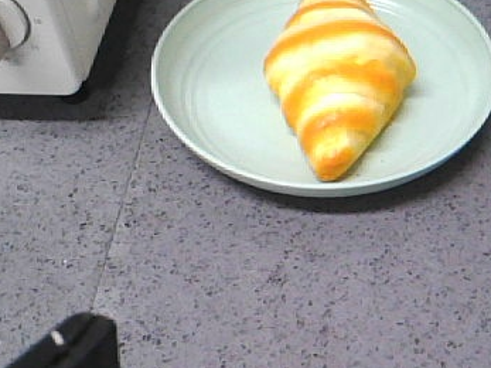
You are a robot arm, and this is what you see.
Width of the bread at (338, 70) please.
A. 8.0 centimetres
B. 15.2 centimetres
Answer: A.
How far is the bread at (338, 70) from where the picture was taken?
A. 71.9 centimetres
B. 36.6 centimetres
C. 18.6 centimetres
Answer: B.
